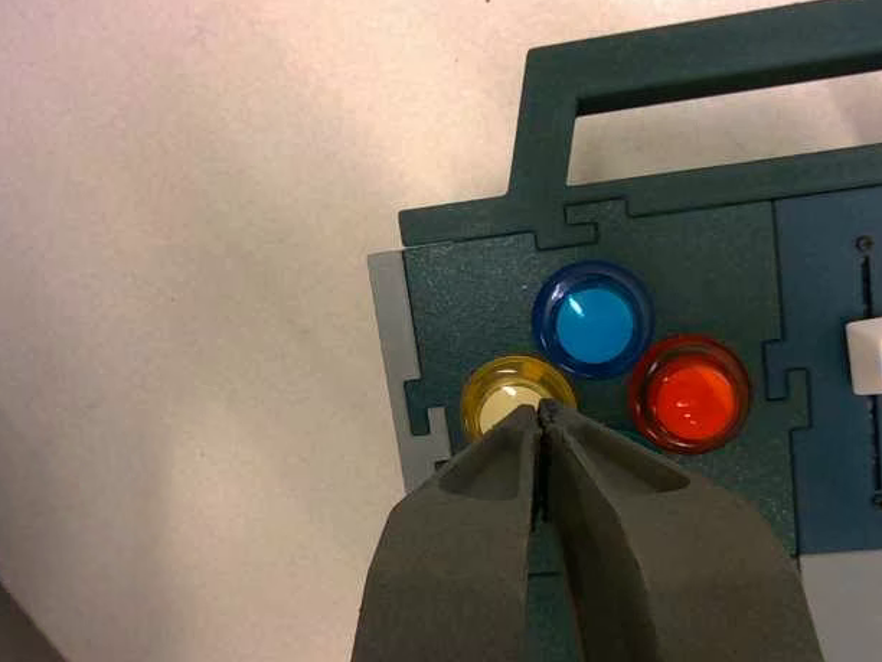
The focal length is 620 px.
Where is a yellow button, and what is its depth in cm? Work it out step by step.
Position in the image: (506, 388)
Edge pixels: (461, 407), (562, 373)
Size in pixels = √((562 − 461)² + (407 − 373)²) = 107 px
Real size ≈ 3.0 cm
Depth = focal length × real size / size in pixels = 620 × 3.0 / 107 = 17.4 cm
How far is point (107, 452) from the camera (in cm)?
28.7
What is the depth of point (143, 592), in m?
0.30
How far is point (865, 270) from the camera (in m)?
0.16
